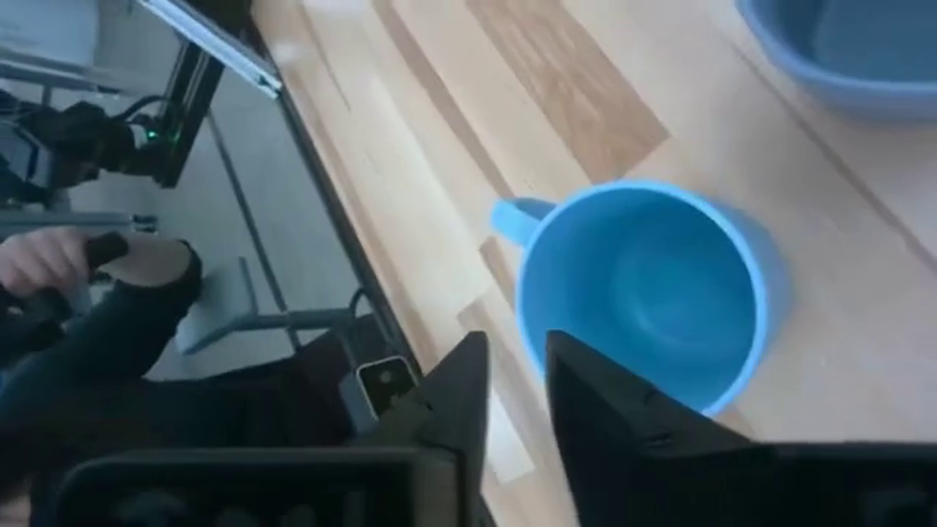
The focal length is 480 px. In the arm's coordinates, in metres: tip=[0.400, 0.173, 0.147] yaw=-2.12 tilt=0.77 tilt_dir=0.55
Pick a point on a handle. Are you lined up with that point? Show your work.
Handle: at (519, 212)
Going straight down, the gripper lands at: (704, 297)
Offset right in the image ≈ -0.053 m
Offset up in the image ≈ 0.038 m
Image right, in the arm's axes = (cos(yaw), sin(yaw)) = (cos(-2.12), sin(-2.12)) = (-0.522, -0.853)
Image up, in the arm's axes = (-sin(yaw), cos(yaw)) = (0.853, -0.522)
Move = offset right · image right + offset up · image up = -0.053 · (-0.522, -0.853) + 0.038 · (0.853, -0.522) = (0.060, 0.025) m
Target = tip + move = (0.400, 0.173) + (0.060, 0.025) = (0.460, 0.198) m
Length of the move = √(0.060² + 0.025²) = 0.065 m
Lined up (within 0.02 m)? 0.065 ≥ 0.02, so no
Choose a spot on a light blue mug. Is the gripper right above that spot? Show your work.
Light blue mug: at (655, 270)
Going straight down, the gripper lands at: (704, 297)
Offset right in the image ≈ -0.024 m
Offset up in the image ≈ 0.012 m
Image right, in the arm's axes = (cos(yaw), sin(yaw)) = (cos(-2.12), sin(-2.12)) = (-0.522, -0.853)
Image up, in the arm's axes = (-sin(yaw), cos(yaw)) = (0.853, -0.522)
Move = offset right · image right + offset up · image up = -0.024 · (-0.522, -0.853) + 0.012 · (0.853, -0.522) = (0.023, 0.014) m
Target = tip + move = (0.400, 0.173) + (0.023, 0.014) = (0.423, 0.187) m
Length of the move = √(0.023² + 0.014²) = 0.027 m
Lined up (within 0.02 m)? 0.027 ≥ 0.02, so no
